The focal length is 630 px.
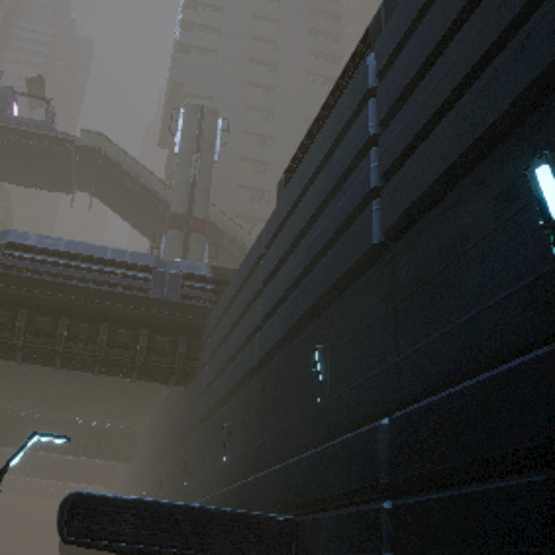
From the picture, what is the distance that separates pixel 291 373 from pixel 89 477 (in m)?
44.3

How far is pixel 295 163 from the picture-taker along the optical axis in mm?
15507

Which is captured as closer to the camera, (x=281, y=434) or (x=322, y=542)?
(x=322, y=542)

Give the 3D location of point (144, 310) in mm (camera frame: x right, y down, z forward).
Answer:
(-4713, 1137, 21280)

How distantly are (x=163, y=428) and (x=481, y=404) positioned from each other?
2324 centimetres

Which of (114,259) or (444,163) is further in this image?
(114,259)

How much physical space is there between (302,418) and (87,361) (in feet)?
39.1

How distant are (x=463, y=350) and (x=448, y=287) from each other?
0.81 meters

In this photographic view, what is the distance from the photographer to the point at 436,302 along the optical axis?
295 inches

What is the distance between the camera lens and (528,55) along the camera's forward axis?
20.5ft

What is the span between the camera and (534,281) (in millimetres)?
5951

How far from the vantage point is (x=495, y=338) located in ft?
20.8

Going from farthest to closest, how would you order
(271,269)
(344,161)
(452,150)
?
(271,269)
(344,161)
(452,150)

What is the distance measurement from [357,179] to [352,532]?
5.06 meters

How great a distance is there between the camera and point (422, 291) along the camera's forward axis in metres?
7.85

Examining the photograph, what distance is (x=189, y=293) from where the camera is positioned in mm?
21164

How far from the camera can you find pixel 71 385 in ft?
101

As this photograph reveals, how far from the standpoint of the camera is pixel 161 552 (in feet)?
29.6

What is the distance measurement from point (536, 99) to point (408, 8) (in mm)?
3704

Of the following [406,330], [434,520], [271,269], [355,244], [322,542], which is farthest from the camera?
[271,269]

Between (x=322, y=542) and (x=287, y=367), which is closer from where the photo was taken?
(x=322, y=542)

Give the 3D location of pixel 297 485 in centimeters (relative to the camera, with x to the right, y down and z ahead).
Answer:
(24, 331, 1021)

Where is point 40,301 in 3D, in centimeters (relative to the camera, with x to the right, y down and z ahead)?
(-785, 76, 1974)
